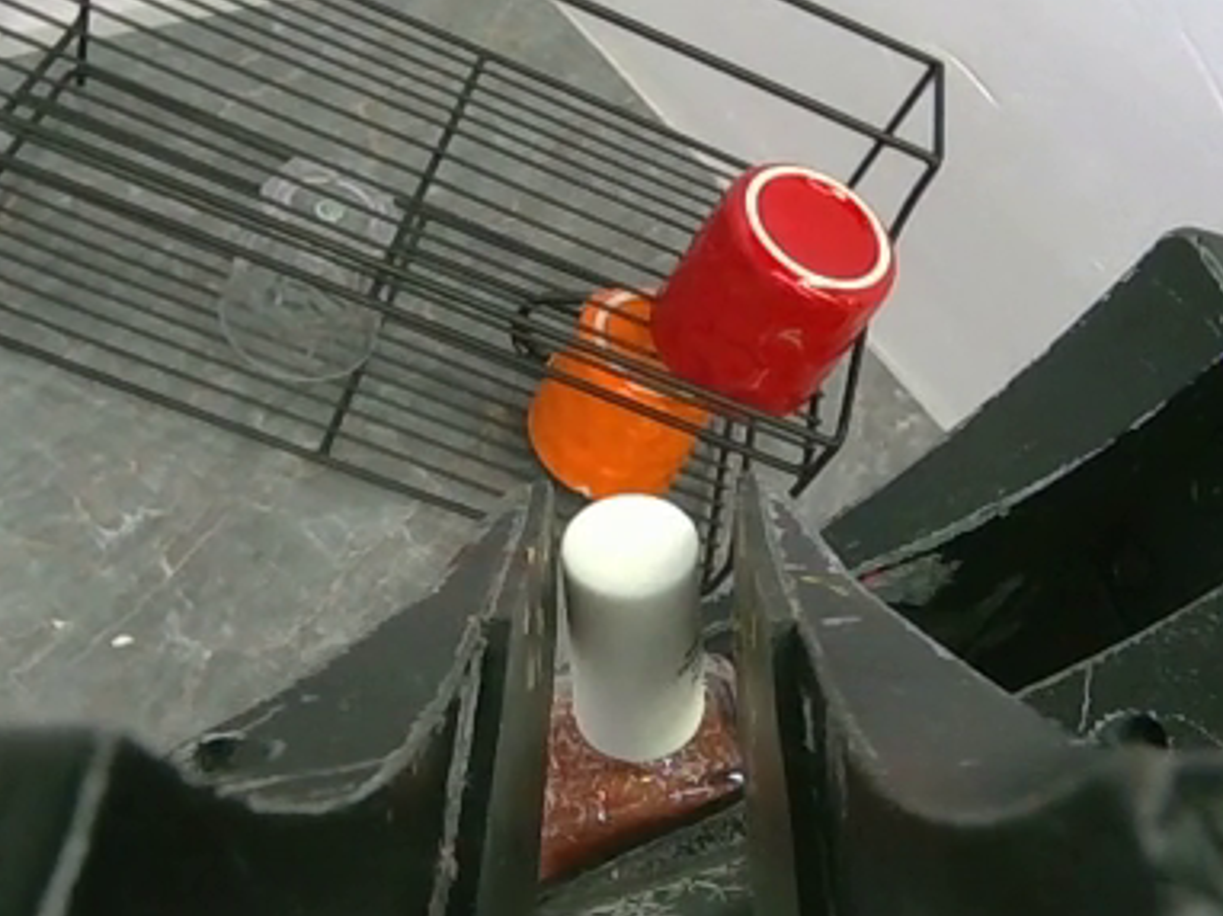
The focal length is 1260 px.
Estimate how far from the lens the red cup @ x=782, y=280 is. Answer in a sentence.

The red cup @ x=782, y=280 lies at roughly 520 mm from the camera.

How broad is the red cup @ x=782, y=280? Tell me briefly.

The red cup @ x=782, y=280 measures 82 mm across.

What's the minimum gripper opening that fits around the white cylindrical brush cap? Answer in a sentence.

Measured across, the white cylindrical brush cap comes to 15 mm.

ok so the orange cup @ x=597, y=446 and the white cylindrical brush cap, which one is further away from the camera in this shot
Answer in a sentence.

From the camera's viewpoint, the farther of the orange cup @ x=597, y=446 and the white cylindrical brush cap is the orange cup.

